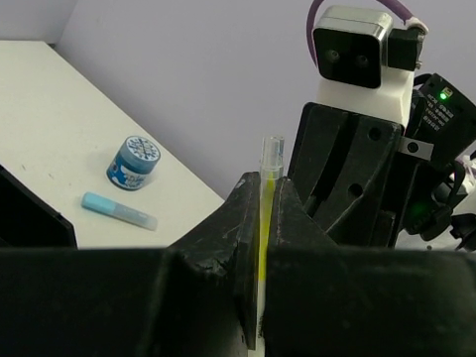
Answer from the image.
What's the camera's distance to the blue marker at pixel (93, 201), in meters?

Estimated at 0.570 meters.

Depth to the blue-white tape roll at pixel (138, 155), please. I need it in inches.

Somewhere near 24.8 inches.

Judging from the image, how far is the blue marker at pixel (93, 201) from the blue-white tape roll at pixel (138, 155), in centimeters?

I'd say 10.0 centimeters.

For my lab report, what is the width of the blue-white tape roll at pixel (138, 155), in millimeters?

Probably around 58 millimeters.

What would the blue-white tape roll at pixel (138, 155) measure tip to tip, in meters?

Probably 0.090 meters.

